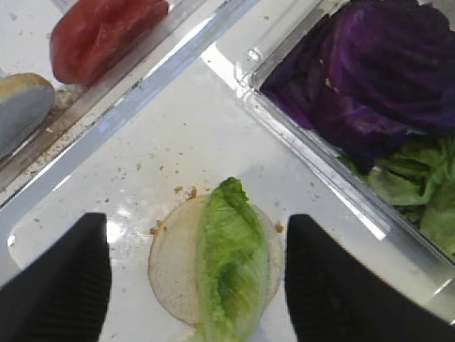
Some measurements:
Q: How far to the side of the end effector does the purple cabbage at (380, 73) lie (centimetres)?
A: The sideways correction needed to align the end effector with the purple cabbage at (380, 73) is 11.5 centimetres to the right.
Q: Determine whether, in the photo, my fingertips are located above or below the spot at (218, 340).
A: The fingertips appear above the spot at (218, 340) in the photo.
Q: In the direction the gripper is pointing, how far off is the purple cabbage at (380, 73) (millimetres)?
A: Along the gripper's pointing direction, the purple cabbage at (380, 73) lies ahead of the fingertips by 179 millimetres.
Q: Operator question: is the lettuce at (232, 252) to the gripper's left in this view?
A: No
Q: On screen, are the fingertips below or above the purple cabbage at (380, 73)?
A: The fingertips appear below the purple cabbage at (380, 73) in the image.
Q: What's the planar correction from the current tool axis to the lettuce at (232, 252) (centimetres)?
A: To center the lettuce at (232, 252) on the tool axis, the gripper moves 2.1 centimetres to the right and 9.9 centimetres down.
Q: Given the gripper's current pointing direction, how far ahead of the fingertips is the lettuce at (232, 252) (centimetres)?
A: In the gripper's forward direction, the gap from the tips to the lettuce at (232, 252) measures 12.8 centimetres.
